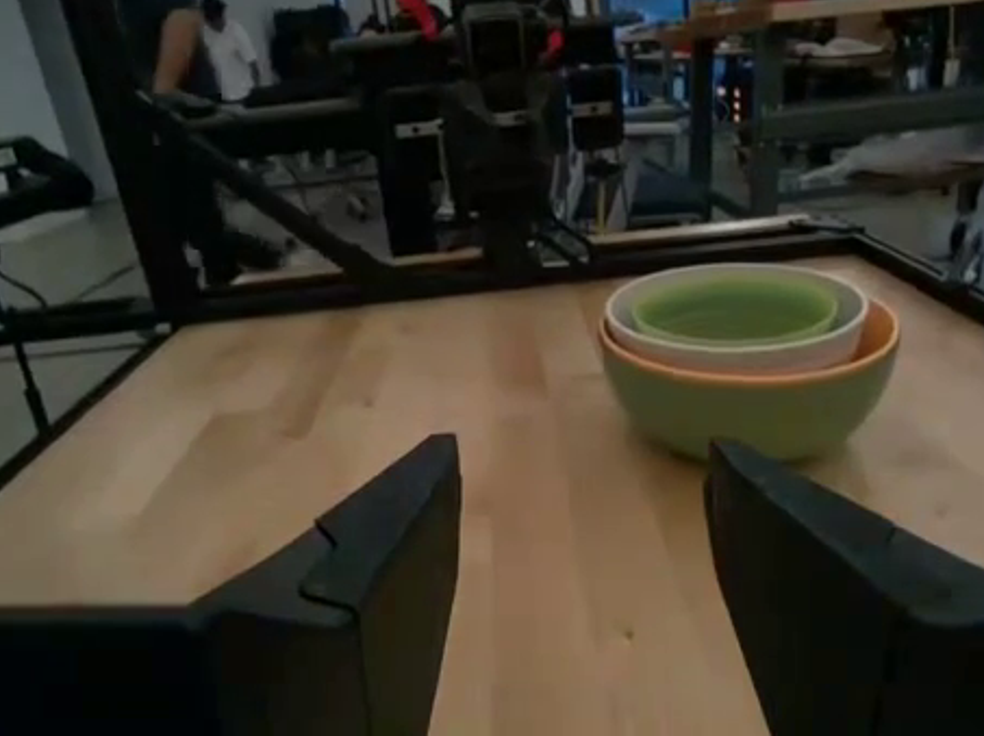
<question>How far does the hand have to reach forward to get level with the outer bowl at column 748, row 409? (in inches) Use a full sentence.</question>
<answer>The approach-axis offset between the TCP and the outer bowl at column 748, row 409 is 9 in.</answer>
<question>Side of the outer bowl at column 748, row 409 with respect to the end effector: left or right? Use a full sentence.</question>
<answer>From the hand's current position, the outer bowl at column 748, row 409 is to the right.</answer>
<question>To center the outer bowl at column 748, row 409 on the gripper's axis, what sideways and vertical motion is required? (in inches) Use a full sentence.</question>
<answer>The sideways and vertical offset from the gripper's axis to the outer bowl at column 748, row 409 is 5 in right and 4 in down.</answer>
